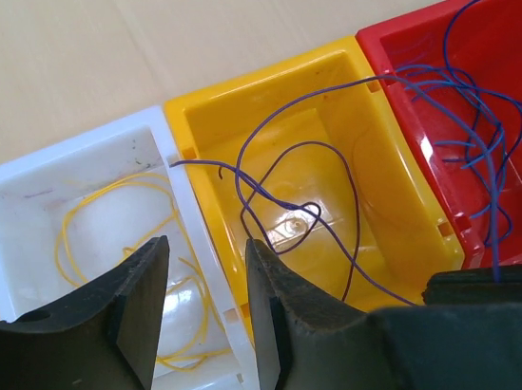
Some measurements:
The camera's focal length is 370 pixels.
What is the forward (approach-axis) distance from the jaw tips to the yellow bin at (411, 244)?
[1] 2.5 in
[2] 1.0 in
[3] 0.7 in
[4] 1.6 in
[4] 1.6 in
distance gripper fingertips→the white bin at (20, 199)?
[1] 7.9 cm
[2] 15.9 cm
[2] 15.9 cm
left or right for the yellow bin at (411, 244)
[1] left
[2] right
[2] right
